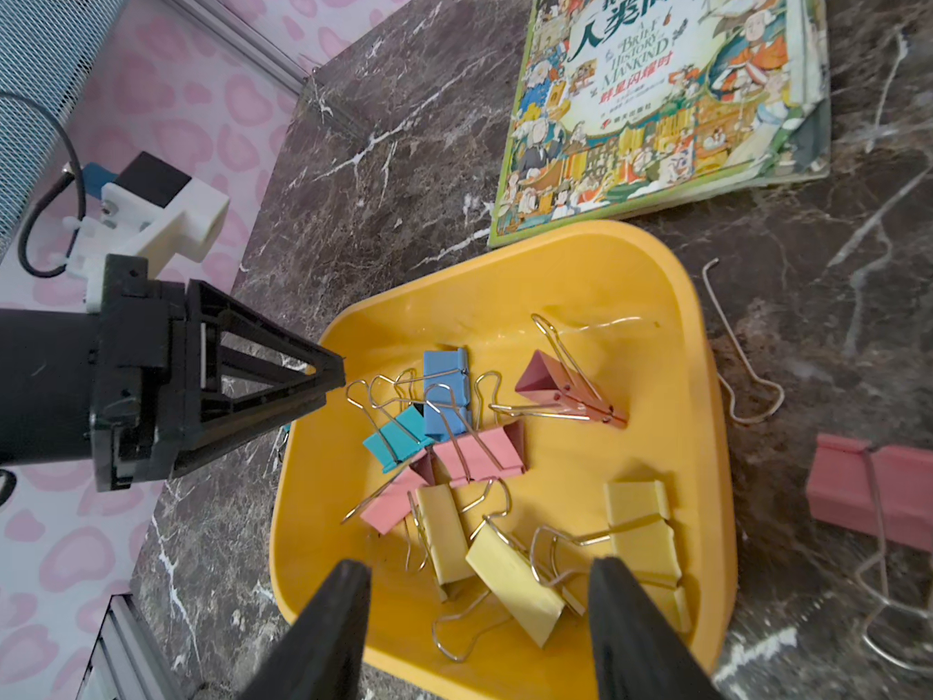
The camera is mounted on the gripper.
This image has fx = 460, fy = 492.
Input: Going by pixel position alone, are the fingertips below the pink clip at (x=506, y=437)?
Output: yes
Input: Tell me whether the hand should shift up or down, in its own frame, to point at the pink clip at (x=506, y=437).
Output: down
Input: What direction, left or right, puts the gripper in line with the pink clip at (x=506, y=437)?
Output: right
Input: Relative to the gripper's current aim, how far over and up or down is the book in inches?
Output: 4.1 to the right, 2.9 up
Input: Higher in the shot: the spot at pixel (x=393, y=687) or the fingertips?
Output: the fingertips
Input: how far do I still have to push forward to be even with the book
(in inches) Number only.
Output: 8.2
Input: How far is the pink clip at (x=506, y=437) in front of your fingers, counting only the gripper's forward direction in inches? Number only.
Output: 5.0
